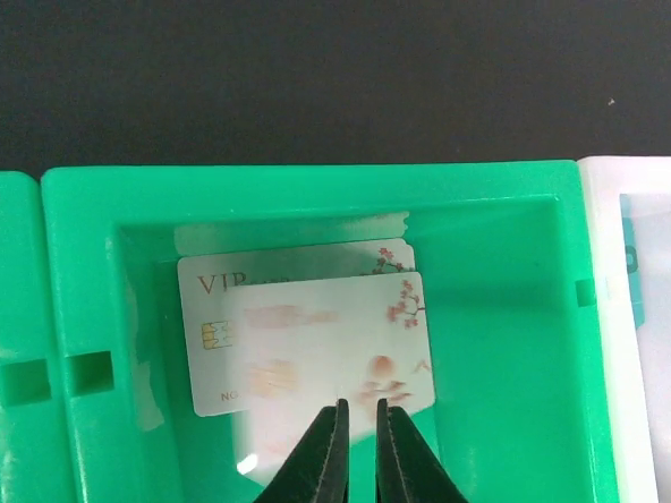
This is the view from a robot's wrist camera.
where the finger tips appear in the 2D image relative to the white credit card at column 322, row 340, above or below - below
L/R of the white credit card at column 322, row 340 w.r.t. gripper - left
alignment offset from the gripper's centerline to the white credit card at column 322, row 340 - 1.6 centimeters to the left, 2.2 centimeters down
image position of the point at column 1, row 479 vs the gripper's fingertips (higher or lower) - lower
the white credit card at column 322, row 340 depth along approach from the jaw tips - 6.6 centimeters
